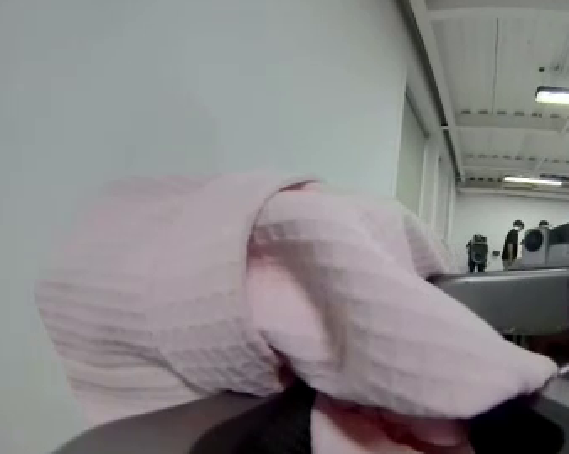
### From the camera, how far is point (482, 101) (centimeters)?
around 228.3 cm

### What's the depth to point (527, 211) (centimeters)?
around 279.9 cm

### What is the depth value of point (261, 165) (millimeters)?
around 759 mm

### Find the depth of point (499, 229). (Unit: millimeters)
around 3023 mm

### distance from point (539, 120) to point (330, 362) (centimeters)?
around 384.4 cm

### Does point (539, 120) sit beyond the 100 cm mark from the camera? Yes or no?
yes

